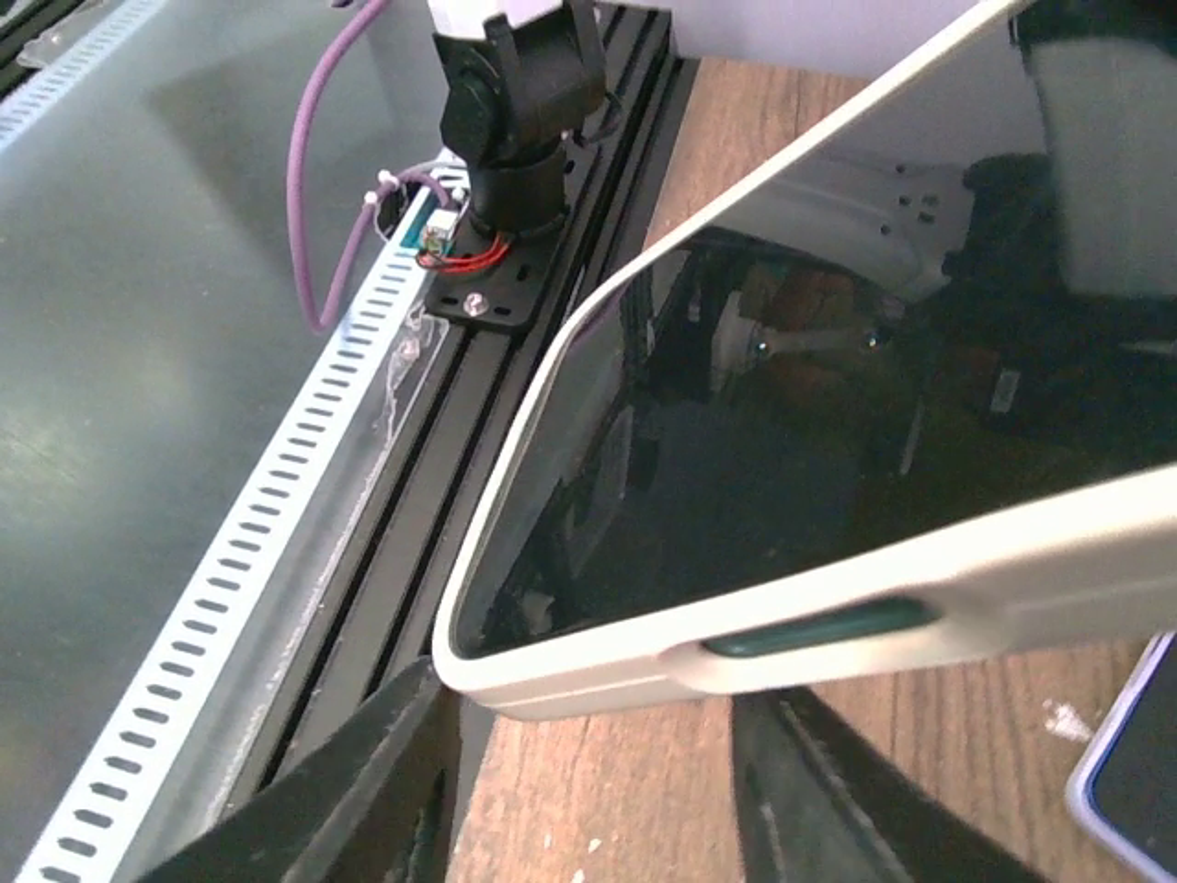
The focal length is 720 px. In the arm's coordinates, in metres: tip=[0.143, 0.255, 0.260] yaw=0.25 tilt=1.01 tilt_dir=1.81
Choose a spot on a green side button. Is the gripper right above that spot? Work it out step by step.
Green side button: pixel (889, 615)
Where the gripper would land: (596, 700)
Gap right in the image ≈ 0.018 m
Gap up in the image ≈ -0.006 m (measured parallel to the ground, though from here the point appears above the landing spot)
Image right, in the arm's axes = (cos(yaw), sin(yaw)) = (cos(0.25), sin(0.25)) = (0.969, 0.247)
Image up, in the arm's axes = (-sin(yaw), cos(yaw)) = (-0.247, 0.969)
Move = gap right × image right + gap up × image up = 0.018 × (0.969, 0.247) + (-0.006) × (-0.247, 0.969) = (0.019, -0.001) m
New position = tip + move = (0.143, 0.255) + (0.019, -0.001) = (0.162, 0.254) m
Length of the move = √(0.019² + (-0.001)²) = 0.019 m
Lined up (within 0.02 m)? 0.019 < 0.02, so yes
